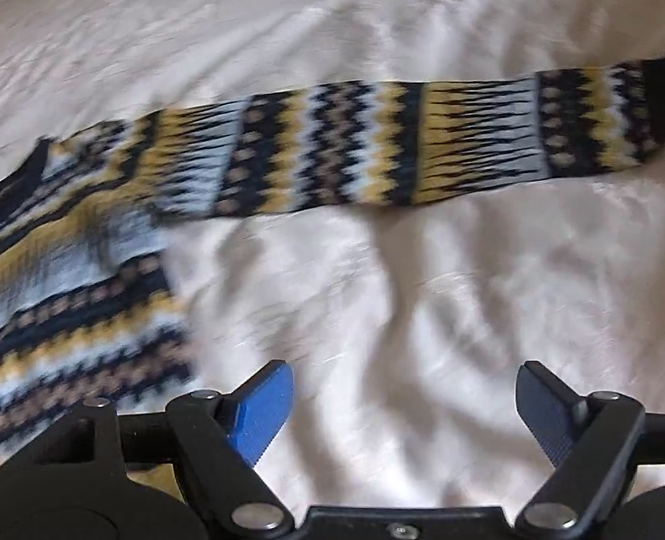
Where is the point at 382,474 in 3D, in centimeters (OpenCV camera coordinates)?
(2.3, 10.5, 24.1)

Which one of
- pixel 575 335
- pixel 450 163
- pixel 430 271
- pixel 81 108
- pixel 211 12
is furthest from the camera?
pixel 211 12

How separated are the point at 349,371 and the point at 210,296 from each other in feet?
0.332

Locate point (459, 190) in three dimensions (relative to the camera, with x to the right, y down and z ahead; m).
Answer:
(0.079, -0.050, 0.301)

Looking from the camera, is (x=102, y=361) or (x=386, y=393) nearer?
(x=386, y=393)

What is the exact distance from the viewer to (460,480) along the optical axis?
234 mm

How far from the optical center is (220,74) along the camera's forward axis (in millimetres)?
440

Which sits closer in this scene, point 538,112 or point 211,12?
point 538,112

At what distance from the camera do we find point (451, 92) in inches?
13.65

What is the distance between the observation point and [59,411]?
0.276 metres

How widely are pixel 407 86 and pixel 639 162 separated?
0.182 metres

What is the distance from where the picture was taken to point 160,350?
0.937ft

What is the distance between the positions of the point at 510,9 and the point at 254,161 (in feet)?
0.820

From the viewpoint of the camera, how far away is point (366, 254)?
0.306m

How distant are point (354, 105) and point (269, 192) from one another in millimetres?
93

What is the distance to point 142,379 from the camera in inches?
11.00

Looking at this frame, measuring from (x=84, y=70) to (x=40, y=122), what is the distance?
3.53 inches

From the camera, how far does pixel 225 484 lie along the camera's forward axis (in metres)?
0.066

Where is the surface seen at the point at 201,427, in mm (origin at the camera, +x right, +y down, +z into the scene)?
(-24, 28, 83)

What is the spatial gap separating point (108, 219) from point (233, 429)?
0.975 feet

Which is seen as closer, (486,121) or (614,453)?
(614,453)

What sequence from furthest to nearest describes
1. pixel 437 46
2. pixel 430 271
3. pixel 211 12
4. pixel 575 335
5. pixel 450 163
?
pixel 211 12 > pixel 437 46 > pixel 450 163 > pixel 430 271 > pixel 575 335

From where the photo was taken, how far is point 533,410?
109 mm
